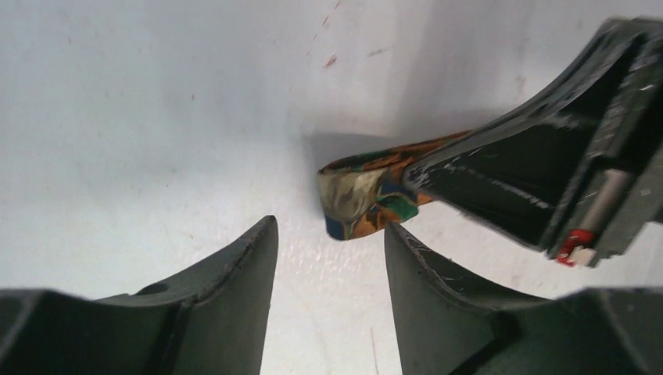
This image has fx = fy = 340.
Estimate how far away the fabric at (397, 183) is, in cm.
20.7
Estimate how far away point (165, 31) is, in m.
0.15
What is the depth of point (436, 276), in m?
0.09
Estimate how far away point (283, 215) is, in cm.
19.7
